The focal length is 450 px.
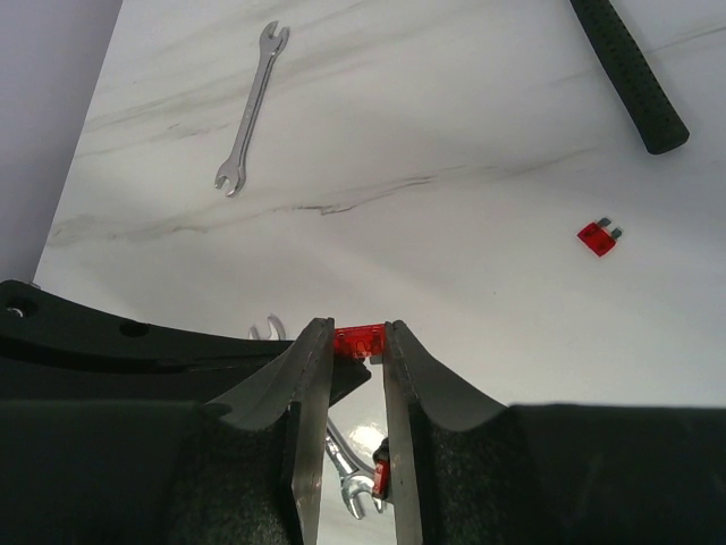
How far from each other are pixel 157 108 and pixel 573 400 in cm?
47.9

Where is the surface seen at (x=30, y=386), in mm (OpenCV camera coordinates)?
(-97, 32, 127)

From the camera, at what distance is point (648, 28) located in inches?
10.09

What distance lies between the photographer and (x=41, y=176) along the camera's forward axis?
57.6 cm

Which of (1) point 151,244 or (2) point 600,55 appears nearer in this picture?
(2) point 600,55

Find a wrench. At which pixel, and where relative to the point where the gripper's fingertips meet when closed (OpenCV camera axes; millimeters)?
[251, 108], offset (-99, -170, 255)

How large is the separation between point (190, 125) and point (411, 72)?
9.51 inches

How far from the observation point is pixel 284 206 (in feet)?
1.245

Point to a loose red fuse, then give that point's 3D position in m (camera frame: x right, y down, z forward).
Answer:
(598, 237), at (0.137, -0.022, 0.261)

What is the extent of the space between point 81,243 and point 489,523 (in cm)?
60.8

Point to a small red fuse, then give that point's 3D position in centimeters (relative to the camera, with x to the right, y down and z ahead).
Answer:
(361, 338), at (-0.2, 2.1, 14.6)

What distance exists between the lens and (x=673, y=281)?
243 mm

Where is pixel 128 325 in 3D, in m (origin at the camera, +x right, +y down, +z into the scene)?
(-0.084, 0.018, 0.157)

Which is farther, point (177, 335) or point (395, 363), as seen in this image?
point (177, 335)

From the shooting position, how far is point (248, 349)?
0.519ft

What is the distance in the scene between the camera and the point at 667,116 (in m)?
0.238

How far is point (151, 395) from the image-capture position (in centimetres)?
13.9

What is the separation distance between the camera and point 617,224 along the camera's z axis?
25.8cm

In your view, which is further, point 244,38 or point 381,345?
point 244,38

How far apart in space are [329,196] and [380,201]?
4.7 centimetres
